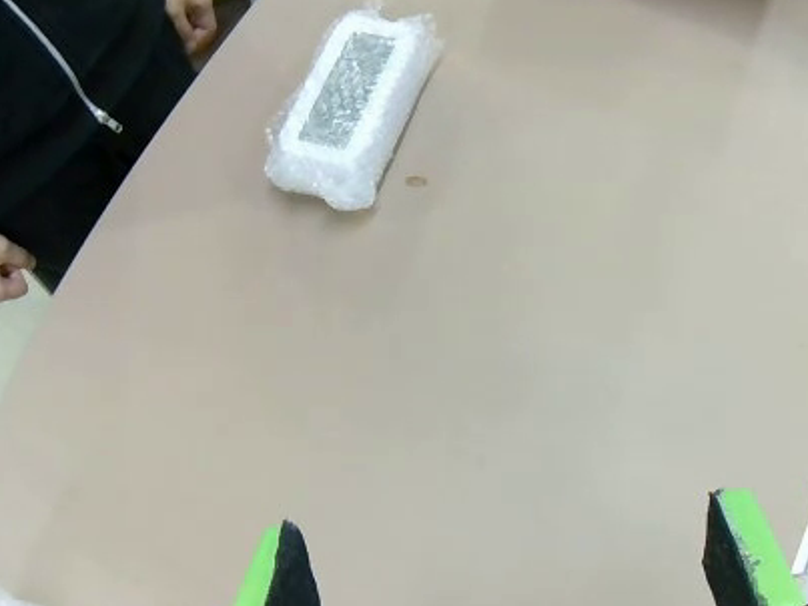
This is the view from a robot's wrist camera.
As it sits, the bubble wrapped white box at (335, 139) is 5.0 centimetres tall.
